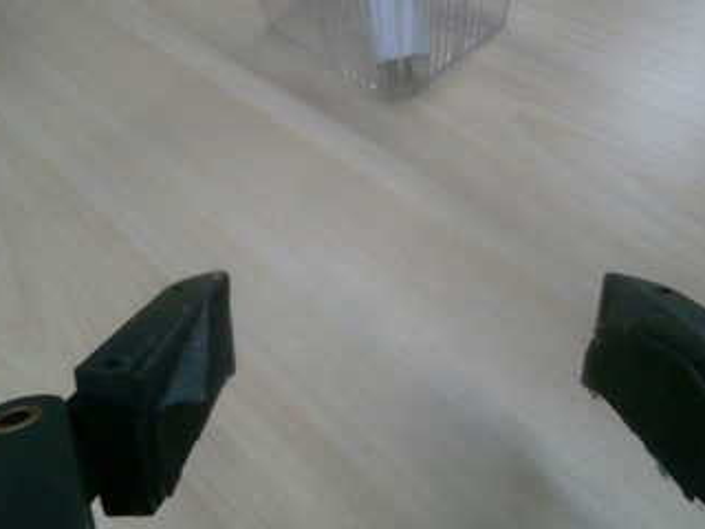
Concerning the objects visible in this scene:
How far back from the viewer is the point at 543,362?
146 mm

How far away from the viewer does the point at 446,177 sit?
187 mm

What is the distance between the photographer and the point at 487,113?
20.2 cm

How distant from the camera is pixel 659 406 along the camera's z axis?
0.255ft

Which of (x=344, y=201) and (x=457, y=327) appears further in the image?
(x=344, y=201)

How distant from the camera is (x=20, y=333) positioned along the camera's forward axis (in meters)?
0.17

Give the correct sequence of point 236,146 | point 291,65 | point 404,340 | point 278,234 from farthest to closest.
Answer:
point 291,65, point 236,146, point 278,234, point 404,340

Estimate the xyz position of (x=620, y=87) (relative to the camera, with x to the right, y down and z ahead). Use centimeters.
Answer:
(11.6, -7.7, 20.2)

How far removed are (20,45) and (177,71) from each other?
0.10 meters

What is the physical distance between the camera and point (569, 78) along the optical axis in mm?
208

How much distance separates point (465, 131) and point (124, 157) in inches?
5.85

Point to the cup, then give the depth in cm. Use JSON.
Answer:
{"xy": [386, 38], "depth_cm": 18.7}

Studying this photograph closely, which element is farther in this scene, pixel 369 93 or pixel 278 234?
pixel 369 93

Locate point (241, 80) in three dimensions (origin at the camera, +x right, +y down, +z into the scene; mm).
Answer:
(-53, -88, 230)

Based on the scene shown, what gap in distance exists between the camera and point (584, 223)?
0.555ft

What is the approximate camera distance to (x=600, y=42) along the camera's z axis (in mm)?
218

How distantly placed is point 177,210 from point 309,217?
0.06 m
